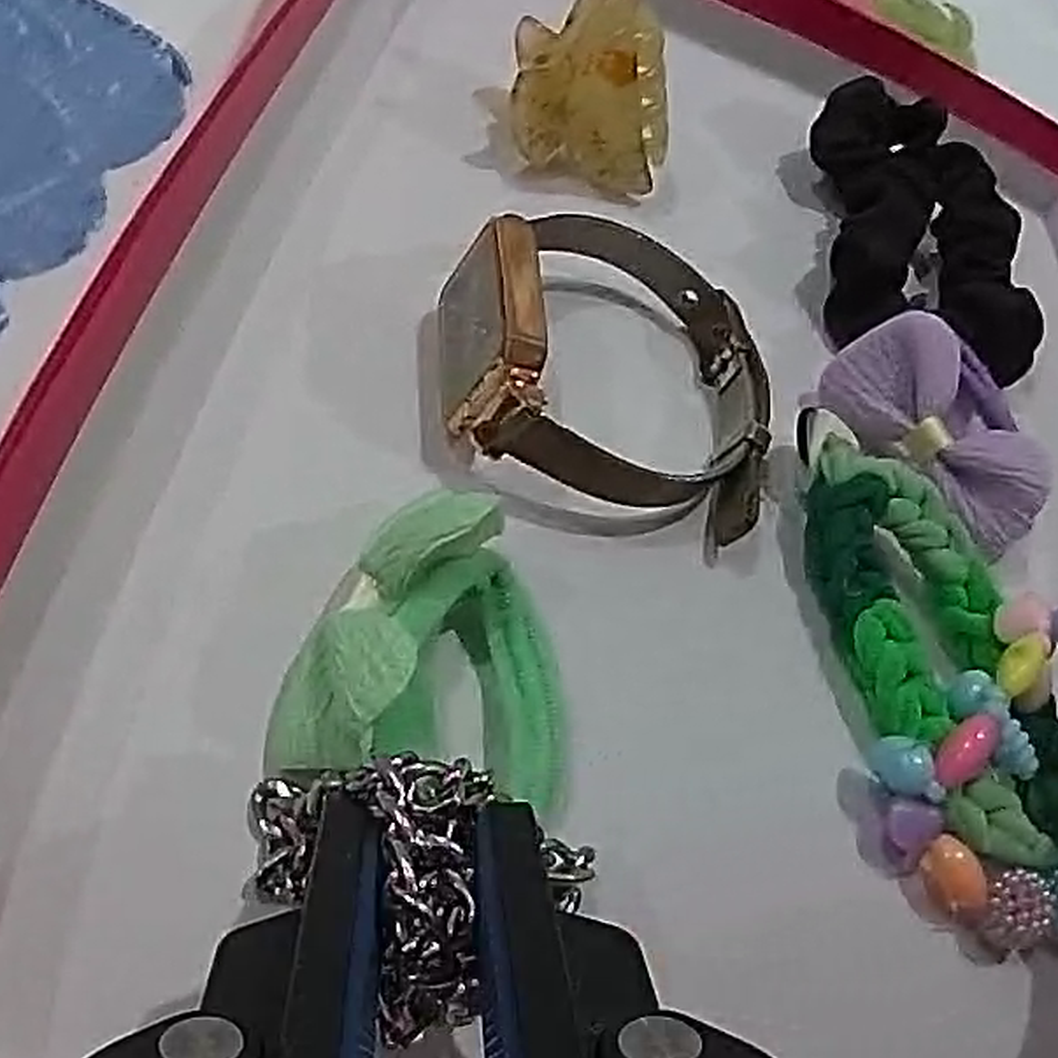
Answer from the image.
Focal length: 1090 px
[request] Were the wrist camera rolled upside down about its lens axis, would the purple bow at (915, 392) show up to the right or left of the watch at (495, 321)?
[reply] left
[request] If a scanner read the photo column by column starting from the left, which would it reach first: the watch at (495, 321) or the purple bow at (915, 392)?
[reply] the watch
